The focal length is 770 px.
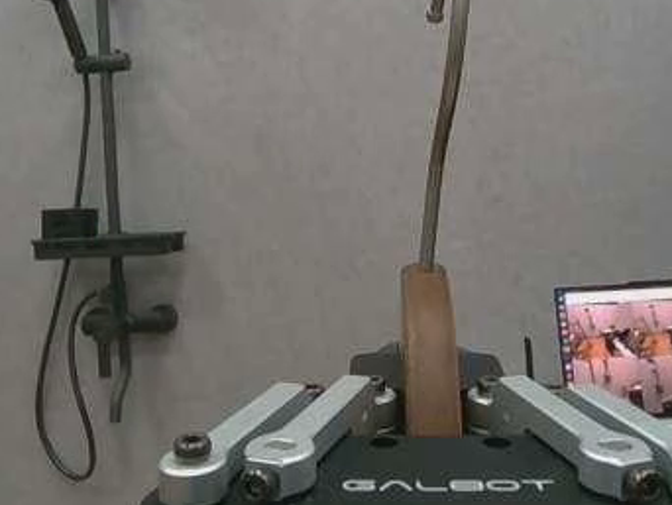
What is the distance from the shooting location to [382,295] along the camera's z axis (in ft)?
5.132

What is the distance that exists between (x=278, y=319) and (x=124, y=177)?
43.7cm

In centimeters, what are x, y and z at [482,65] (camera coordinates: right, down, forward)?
(28.7, -36.7, 147.0)

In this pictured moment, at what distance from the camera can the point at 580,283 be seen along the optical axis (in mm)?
1496

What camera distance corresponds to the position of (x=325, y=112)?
5.067 ft

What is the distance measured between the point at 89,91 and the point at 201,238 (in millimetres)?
384

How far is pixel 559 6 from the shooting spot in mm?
1445

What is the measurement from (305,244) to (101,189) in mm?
448

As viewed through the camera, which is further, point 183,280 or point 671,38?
point 183,280

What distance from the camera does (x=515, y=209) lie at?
4.929ft

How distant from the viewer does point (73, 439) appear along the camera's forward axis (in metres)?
1.705

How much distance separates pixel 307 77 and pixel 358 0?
0.185 m

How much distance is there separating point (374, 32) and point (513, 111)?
0.320 m

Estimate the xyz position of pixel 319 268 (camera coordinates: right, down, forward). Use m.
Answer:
(-0.032, 0.029, 1.580)

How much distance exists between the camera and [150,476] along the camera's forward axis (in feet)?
5.503

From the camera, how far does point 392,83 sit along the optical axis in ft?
4.972

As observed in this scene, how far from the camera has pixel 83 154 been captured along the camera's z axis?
1.617m

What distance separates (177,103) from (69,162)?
26.6 cm

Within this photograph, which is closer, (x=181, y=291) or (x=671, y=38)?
(x=671, y=38)

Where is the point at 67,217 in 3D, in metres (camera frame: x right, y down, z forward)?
(-0.524, -0.073, 1.541)
